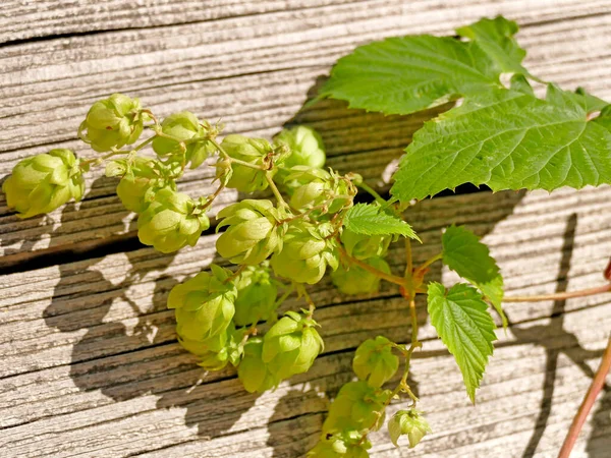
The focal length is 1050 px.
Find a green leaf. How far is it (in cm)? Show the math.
Position in the image: (426, 68)
Opposite edges: (320, 93), (523, 50)
Span in the image = sqrt((523 - 320)^2 + (93 - 50)^2) = 208 px
Actual span: about 7.7 cm
Depth = focal length * actual span / span in the image = 1050 * 7.7 / 208 = 38.9 cm
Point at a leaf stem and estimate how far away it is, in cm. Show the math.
Position in the image: (372, 269)
Opposite edges: (337, 248), (404, 285)
Span in the image = sqrt((404 - 337)^2 + (285 - 248)^2) = 77 px
Actual span: about 2.6 cm
Depth = focal length * actual span / span in the image = 1050 * 2.6 / 77 = 35.5 cm
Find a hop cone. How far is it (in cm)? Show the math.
Position in the image: (204, 309)
Opposite edges: (198, 353), (213, 265)
Span in the image = sqrt((213 - 198)^2 + (353 - 265)^2) = 89 px
Actual span: about 2.8 cm
Depth = focal length * actual span / span in the image = 1050 * 2.8 / 89 = 33.0 cm
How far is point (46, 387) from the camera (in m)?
0.350
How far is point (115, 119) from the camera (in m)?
0.328
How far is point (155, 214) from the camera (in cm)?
32.4
